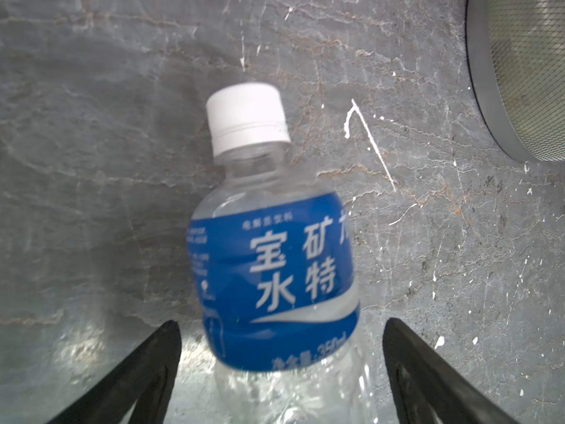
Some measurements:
> Could you estimate how much farther the surface at (474, 207) is from the camera than the floor at (54, 147)?
Around 0.122 m.
> Given the blue-label bottle at (271, 264) and the surface at (162, 313), return the one closer to the camera.
The blue-label bottle at (271, 264).
> what depth is the surface at (255, 75) at
Around 0.129 m.
> How far away does the surface at (190, 175) sit from the point where this was shot?
Around 0.118 m.
> Give me the depth of the surface at (319, 302).
Around 0.074 m.
> Checking: how far is the surface at (429, 102) from my camera right now?
Around 0.188 m.
